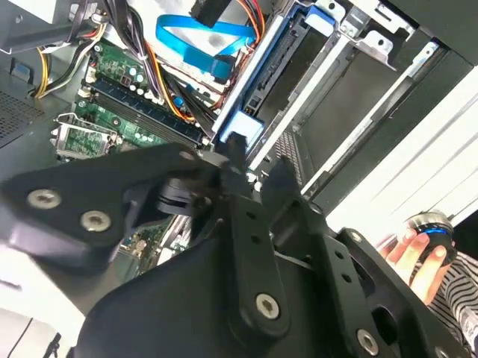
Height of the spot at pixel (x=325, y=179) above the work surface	6.5in
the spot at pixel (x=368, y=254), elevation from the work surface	10.3in
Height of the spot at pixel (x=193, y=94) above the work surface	2.0in
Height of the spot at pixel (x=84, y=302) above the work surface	12.0in
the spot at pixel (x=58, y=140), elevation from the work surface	1.4in
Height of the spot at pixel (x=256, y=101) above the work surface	5.8in
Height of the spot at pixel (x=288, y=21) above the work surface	5.5in
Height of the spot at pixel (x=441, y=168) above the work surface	0.0in
